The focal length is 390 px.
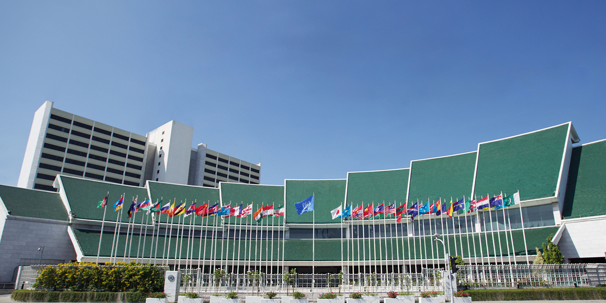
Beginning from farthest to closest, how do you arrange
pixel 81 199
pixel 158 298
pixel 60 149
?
pixel 60 149, pixel 81 199, pixel 158 298

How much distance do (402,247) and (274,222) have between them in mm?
16147

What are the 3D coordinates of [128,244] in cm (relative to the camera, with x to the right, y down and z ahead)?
(-1982, 1054, 4397)

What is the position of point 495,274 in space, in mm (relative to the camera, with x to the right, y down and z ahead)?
(15128, 9703, 30391)

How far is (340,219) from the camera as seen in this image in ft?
162

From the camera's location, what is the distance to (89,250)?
4044 centimetres

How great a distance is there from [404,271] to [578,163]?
2153cm

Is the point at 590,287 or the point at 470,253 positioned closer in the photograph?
the point at 590,287

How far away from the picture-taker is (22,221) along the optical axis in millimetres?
40188

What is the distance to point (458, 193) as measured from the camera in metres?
45.0

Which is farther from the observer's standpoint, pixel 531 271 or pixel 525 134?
pixel 525 134

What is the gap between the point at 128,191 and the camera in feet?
165

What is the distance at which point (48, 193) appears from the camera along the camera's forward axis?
47.1m

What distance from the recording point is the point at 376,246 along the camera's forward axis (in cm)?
4572

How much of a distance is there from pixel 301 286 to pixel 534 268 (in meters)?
20.3

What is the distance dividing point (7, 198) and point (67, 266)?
65.9 ft

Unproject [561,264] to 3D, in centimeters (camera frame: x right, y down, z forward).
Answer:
(2026, 885, 3031)

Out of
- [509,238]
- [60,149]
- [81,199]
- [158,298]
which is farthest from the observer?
[60,149]

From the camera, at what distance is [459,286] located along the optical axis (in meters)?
28.8

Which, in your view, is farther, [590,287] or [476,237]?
[476,237]

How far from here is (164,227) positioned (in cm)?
4762

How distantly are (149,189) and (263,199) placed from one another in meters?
15.0

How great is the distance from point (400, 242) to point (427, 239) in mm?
3199
